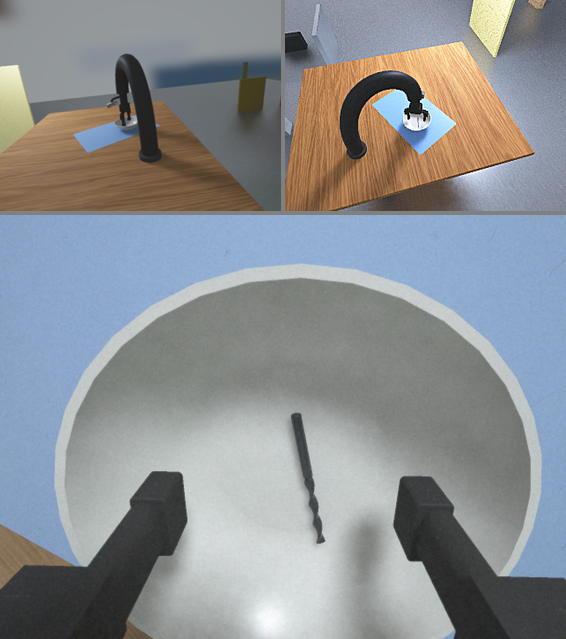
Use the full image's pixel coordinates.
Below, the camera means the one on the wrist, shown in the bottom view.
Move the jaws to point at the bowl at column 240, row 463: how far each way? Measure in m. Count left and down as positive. [+0.020, -0.001]
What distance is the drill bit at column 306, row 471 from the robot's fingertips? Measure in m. 0.022
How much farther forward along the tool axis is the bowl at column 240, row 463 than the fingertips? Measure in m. 0.025
